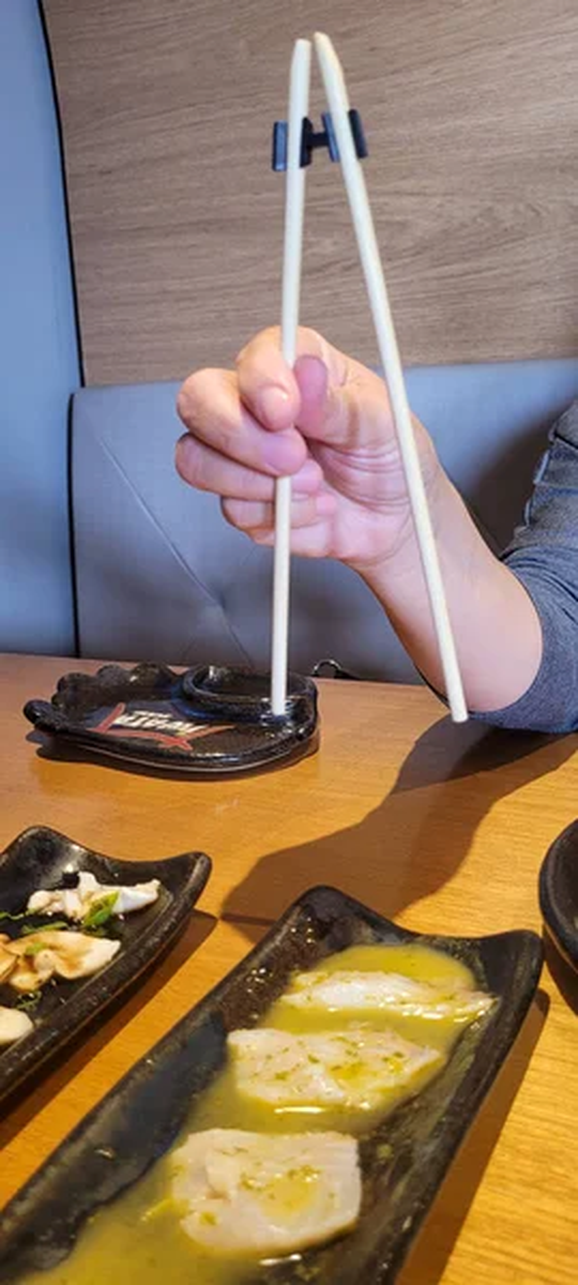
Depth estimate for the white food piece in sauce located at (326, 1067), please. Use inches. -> roughly 18.4 in
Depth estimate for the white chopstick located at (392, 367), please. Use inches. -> roughly 18.5 in
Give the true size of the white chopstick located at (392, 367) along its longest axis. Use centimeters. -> roughly 18.4 cm
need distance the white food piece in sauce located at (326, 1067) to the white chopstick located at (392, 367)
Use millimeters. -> roughly 192 mm
